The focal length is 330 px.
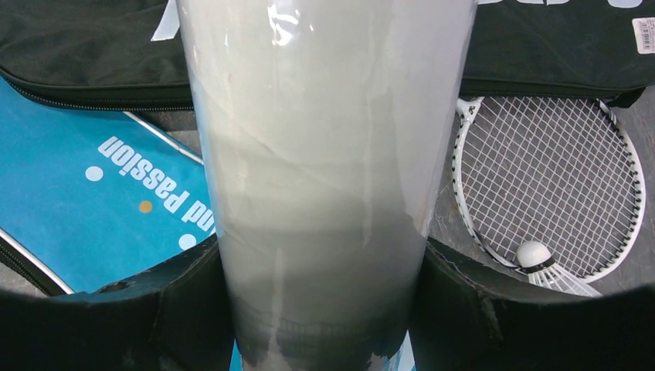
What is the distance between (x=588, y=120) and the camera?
0.342 meters

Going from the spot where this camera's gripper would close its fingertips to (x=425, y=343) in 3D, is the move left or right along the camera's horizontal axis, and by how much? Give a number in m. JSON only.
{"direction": "right", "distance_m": 0.018}

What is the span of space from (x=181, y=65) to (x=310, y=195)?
20.8cm

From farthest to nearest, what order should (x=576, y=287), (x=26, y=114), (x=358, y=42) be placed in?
(x=576, y=287)
(x=26, y=114)
(x=358, y=42)

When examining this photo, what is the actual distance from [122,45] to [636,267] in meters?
0.524

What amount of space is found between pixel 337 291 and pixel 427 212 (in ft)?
0.100

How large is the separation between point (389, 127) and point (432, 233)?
266mm

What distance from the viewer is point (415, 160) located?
74 millimetres

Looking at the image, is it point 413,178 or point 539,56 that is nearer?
point 413,178

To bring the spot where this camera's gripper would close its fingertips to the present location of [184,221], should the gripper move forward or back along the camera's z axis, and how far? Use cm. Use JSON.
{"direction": "forward", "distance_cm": 9.4}

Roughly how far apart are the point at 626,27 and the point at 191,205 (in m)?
0.424

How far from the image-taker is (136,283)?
75mm

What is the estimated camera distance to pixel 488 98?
1.018ft

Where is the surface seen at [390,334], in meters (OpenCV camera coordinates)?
(0.014, 0.033, 0.074)

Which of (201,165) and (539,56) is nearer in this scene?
(201,165)

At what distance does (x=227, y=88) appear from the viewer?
0.219ft

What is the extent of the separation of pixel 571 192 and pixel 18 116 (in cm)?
47.2

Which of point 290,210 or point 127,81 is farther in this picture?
point 127,81

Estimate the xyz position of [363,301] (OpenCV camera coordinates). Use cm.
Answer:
(1.0, 2.9, 8.5)

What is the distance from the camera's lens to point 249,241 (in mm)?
80

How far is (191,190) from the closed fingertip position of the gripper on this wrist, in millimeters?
138

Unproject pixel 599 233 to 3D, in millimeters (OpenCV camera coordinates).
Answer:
(286, 48, 346)

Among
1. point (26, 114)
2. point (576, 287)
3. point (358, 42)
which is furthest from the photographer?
point (576, 287)

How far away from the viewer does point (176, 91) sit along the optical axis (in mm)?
232

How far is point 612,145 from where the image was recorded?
35.0 centimetres

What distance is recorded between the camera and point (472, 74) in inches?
11.12

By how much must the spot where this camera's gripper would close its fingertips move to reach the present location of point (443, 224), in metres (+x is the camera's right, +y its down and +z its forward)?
(0.113, 0.019, 0.166)
